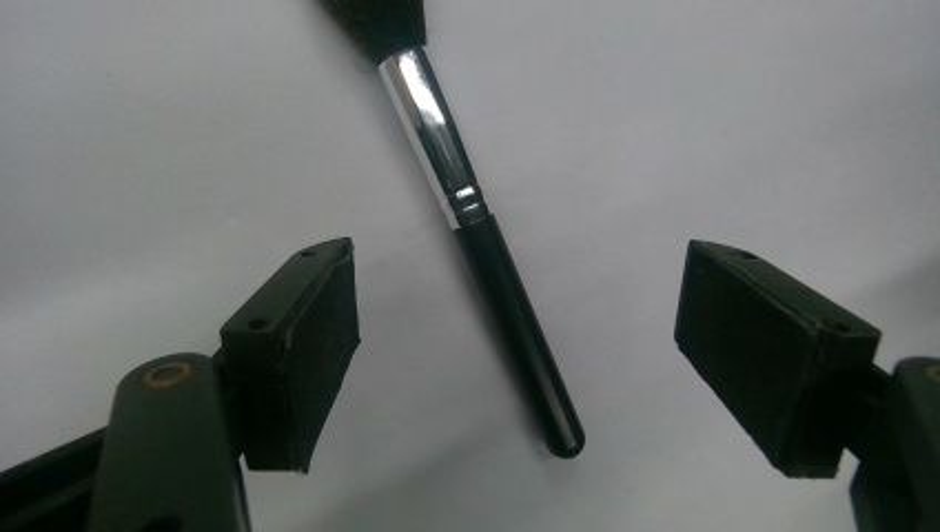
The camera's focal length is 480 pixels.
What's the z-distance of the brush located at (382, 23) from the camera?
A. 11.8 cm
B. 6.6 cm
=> A
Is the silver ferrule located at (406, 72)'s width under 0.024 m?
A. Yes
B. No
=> A
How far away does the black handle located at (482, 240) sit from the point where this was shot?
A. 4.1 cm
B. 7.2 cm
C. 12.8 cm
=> C
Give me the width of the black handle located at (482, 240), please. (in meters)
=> 0.011 m
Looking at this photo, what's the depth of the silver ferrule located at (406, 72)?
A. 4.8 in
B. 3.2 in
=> A
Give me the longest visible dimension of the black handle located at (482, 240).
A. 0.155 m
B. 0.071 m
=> B
